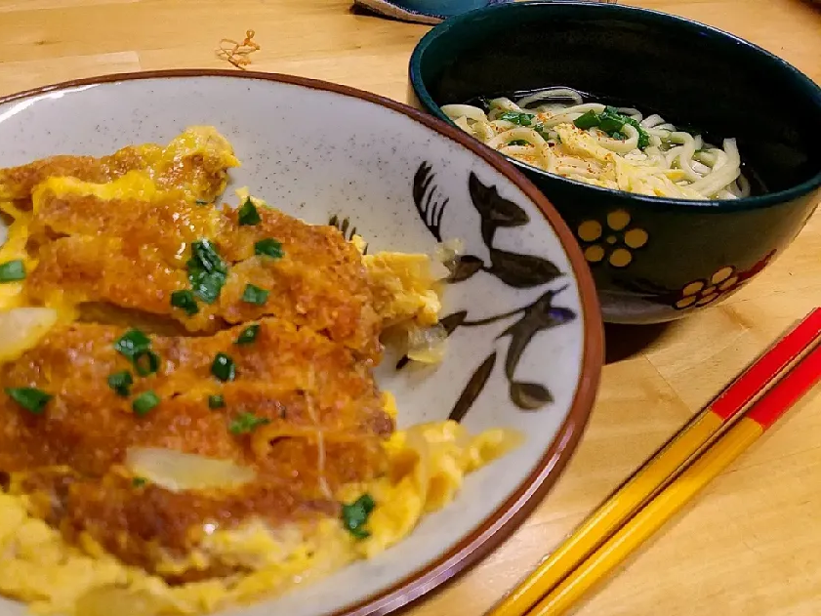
depth reading for the breaded pork cutlet at 194,413 (inches) ... 12
